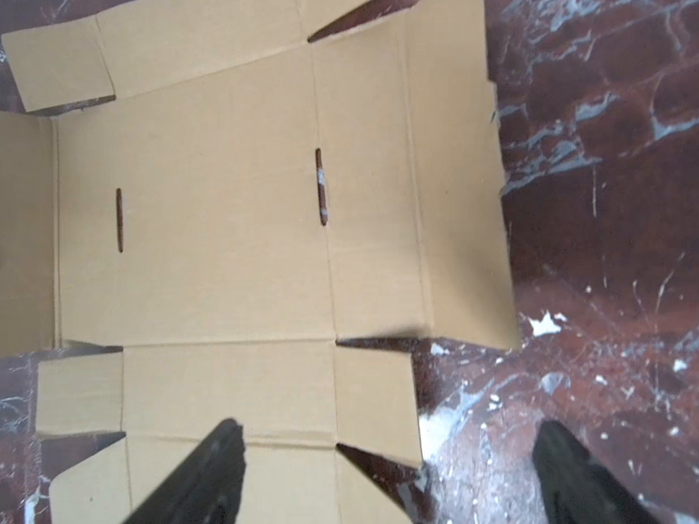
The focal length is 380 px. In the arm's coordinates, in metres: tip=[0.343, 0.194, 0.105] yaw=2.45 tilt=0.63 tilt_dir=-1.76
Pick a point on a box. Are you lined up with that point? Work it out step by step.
Box: pixel (232, 206)
Spot straight below the gripper: (447, 346)
Error right in the image ≈ -0.124 m
Error up in the image ≈ 0.068 m
Image right, in the arm's axes = (cos(yaw), sin(yaw)) = (cos(2.45), sin(2.45)) = (-0.770, 0.638)
Image up, in the arm's axes = (-sin(yaw), cos(yaw)) = (-0.638, -0.770)
Move = error right * image right + error up * image up = -0.124 * (-0.770, 0.638) + 0.068 * (-0.638, -0.770) = (0.052, -0.131) m
Goal = tip + move = (0.343, 0.194) + (0.052, -0.131) = (0.395, 0.063) m
Length of the move = sqrt(0.052^2 + (-0.131)^2) = 0.141 m
Lined up (within 0.02 m)? 0.141 >= 0.02, so no
